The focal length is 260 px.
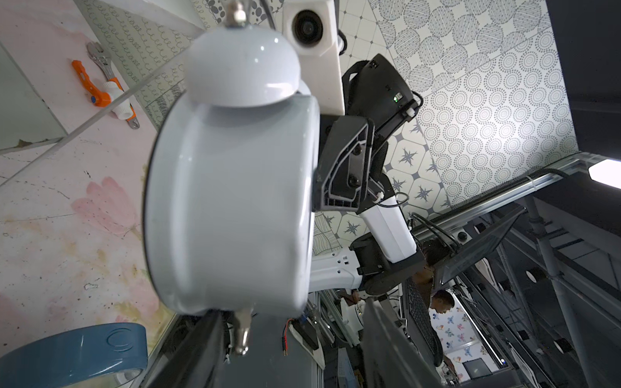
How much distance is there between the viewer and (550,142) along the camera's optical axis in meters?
0.720

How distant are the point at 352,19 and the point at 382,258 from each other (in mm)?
520

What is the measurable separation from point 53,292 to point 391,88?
45.8cm

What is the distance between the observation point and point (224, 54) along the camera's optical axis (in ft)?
0.224

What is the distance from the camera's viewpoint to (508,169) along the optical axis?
74.8 cm

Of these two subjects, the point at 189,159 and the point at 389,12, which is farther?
the point at 389,12

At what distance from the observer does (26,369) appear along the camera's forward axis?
0.685 feet

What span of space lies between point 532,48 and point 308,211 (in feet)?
2.738

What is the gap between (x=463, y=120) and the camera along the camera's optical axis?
2.276ft

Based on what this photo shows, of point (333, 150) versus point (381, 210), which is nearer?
point (333, 150)

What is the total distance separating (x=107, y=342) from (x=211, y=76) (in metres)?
0.285

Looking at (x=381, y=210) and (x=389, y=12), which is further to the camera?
(x=389, y=12)

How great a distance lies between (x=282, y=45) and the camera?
0.251 feet

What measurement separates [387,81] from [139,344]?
352 millimetres

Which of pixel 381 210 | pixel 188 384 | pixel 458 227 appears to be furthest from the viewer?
pixel 458 227

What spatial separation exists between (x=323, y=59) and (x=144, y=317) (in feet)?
1.495

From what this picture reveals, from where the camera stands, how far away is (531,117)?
694mm

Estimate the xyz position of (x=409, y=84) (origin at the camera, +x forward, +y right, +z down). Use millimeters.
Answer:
(661, 250, -262)

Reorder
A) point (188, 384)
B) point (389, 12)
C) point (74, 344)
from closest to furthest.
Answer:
point (188, 384) → point (74, 344) → point (389, 12)

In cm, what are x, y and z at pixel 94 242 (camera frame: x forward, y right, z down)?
(38.5, -33.4, 6.9)

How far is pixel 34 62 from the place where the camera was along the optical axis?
39.9 centimetres

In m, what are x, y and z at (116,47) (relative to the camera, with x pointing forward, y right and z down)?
(0.643, -0.523, -0.369)

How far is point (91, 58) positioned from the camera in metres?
0.521
